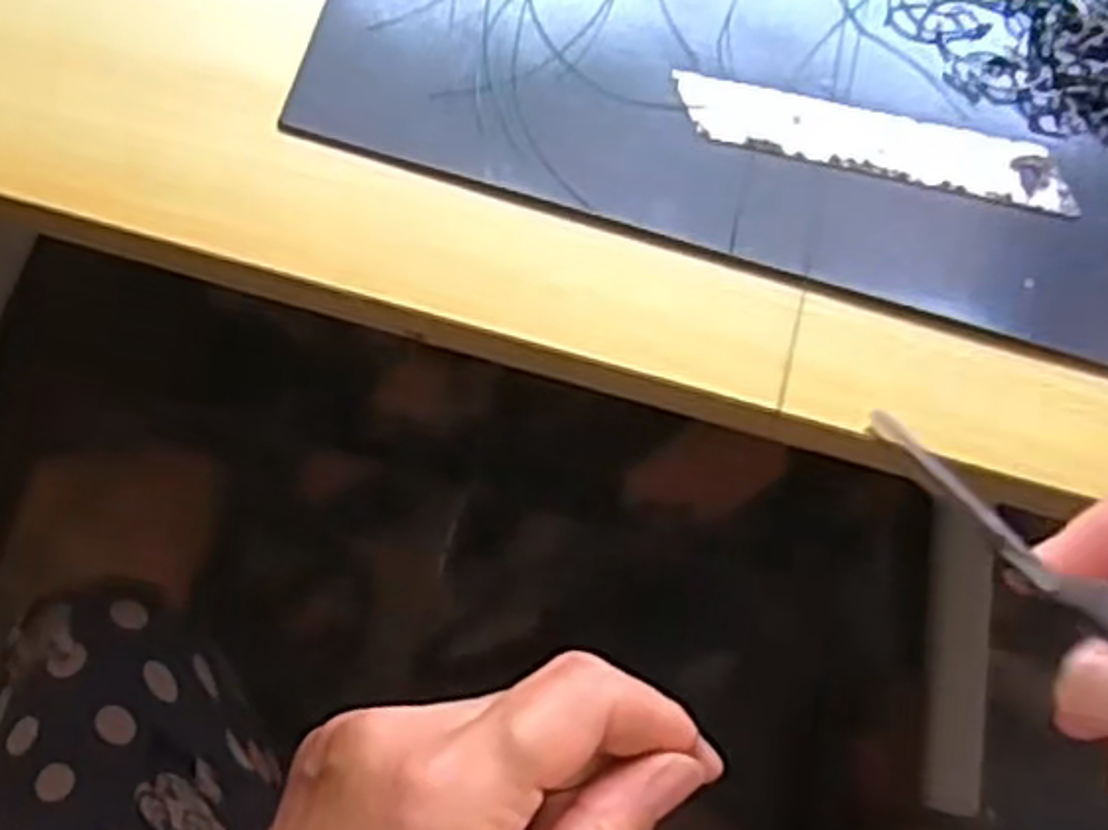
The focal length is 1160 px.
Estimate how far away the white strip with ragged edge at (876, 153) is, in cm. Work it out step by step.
Edge pixels: (681, 104), (1067, 183)
Physical size ≈ 9.9 cm
Size in the image = √((1067 − 681)² + (183 − 104)²) = 394 px
Distance from the camera = focal length × physical size / size in the image = 1160 × 9.9 / 394 = 29.1 cm
